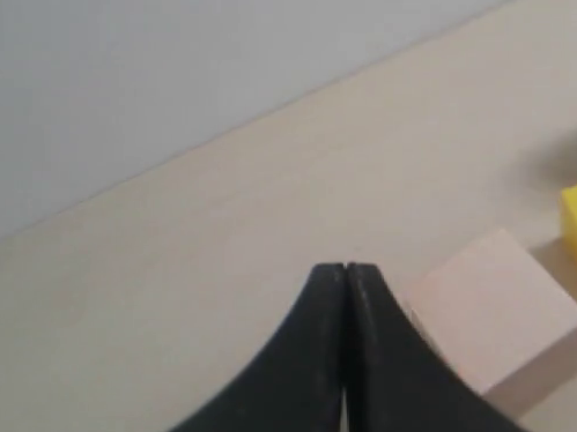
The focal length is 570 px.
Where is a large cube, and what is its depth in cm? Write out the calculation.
Pixel: (492, 312)
Edge pixels: (448, 263), (559, 384)
Span in the image = √((559 - 448)² + (384 - 263)²) = 164 px
Real span ≈ 10.2 cm
Distance from the camera = focal length · real span / span in the image = 570 · 10.2 / 164 = 35.5 cm
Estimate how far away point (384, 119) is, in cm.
59.5
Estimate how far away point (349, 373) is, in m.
0.102
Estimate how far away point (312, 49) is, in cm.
62.3
